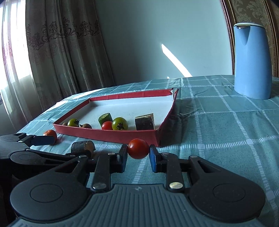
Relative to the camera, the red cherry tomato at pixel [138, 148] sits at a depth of 0.128 m.
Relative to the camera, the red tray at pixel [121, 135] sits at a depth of 0.222 m.
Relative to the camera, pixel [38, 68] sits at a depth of 0.788 m.
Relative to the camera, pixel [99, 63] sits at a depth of 1.309 m.
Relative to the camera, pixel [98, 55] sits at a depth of 1.269 m.
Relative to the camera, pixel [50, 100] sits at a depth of 0.941 m.
